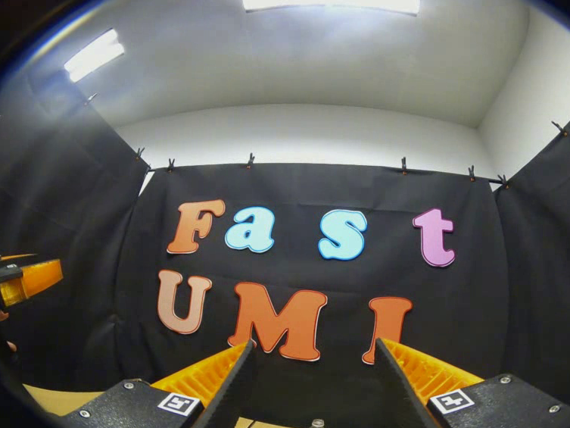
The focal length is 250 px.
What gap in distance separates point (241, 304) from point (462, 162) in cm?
242.0

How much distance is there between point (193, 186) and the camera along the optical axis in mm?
1374

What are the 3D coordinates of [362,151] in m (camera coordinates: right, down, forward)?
(0.688, -0.666, 2.073)

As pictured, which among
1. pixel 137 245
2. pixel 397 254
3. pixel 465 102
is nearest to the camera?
pixel 397 254

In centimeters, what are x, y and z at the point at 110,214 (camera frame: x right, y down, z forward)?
(-93.3, -2.8, 104.2)

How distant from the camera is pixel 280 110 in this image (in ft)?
8.102

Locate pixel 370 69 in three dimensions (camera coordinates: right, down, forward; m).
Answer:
(0.803, -1.725, 1.967)

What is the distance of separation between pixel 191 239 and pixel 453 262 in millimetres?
1244

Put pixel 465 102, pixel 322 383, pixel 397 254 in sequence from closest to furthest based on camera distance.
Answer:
pixel 322 383, pixel 397 254, pixel 465 102

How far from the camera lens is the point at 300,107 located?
8.192ft

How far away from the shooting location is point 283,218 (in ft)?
3.625

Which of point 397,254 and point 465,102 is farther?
point 465,102

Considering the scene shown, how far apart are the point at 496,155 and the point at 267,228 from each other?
2524 millimetres

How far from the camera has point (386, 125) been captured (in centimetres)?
228.0

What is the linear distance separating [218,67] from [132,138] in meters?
1.435

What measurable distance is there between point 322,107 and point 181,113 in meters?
1.735

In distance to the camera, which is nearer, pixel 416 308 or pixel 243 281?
pixel 416 308

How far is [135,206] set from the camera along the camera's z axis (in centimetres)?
130.3

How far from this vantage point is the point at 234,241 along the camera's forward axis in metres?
1.083

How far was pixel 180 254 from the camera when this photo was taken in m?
1.106

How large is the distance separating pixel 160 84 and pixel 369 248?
2919 mm

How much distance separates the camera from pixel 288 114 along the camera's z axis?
241.8 centimetres
